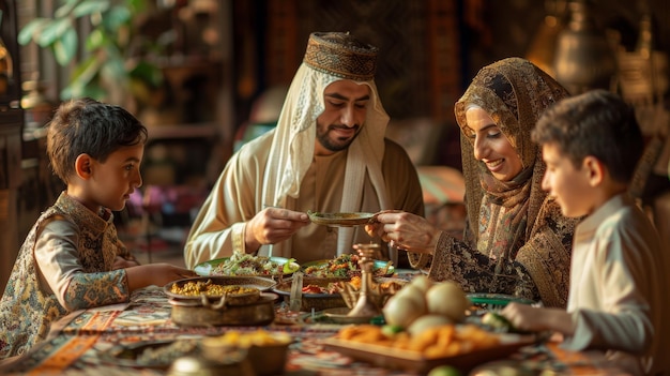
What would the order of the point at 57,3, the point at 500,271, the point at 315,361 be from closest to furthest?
1. the point at 315,361
2. the point at 500,271
3. the point at 57,3

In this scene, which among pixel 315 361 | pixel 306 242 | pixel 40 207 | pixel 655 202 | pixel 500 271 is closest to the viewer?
pixel 315 361

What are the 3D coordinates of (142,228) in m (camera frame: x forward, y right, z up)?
(9.98, -1.86, -0.39)

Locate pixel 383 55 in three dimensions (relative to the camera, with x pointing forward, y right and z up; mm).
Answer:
(11891, 562, 1531)

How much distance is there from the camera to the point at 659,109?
9078mm

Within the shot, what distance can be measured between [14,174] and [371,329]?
9.91ft

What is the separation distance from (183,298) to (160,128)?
8.87 m

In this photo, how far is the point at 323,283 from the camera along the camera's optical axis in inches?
132

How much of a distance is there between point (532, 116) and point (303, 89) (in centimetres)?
107

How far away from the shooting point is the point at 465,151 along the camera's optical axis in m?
3.89

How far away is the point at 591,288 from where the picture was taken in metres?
2.52

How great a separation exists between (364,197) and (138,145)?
3.92 ft

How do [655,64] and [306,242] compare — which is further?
[655,64]

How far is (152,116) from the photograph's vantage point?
11.5 meters

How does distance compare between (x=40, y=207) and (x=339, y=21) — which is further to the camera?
(x=339, y=21)

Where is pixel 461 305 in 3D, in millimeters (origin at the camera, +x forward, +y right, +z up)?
(2506, 308, -286)

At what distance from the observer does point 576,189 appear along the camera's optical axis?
99.8 inches

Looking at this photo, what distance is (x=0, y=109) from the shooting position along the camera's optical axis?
4703 mm

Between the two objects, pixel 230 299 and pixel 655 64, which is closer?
pixel 230 299

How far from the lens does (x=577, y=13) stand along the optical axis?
30.6 feet

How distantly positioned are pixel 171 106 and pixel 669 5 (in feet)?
18.4

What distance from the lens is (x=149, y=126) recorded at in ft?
37.6

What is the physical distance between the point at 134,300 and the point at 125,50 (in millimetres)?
7269
